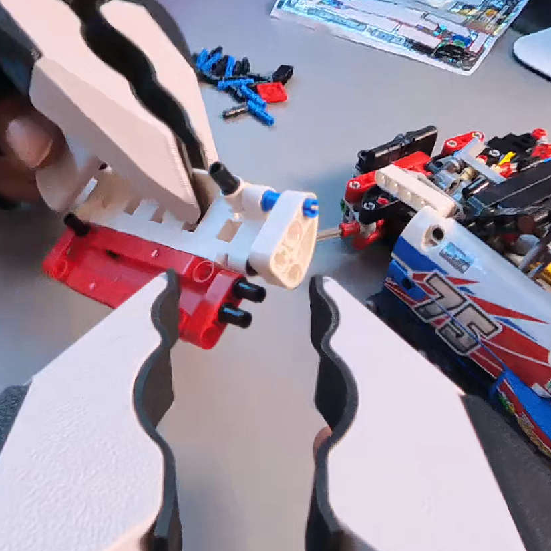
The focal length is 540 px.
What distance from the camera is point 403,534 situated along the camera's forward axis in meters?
0.07

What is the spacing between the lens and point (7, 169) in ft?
0.75

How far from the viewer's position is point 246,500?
17.9 centimetres

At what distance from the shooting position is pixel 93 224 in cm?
18.6

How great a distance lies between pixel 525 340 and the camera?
18.7cm

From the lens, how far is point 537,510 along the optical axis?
0.07 metres

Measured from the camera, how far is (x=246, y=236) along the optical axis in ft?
0.50
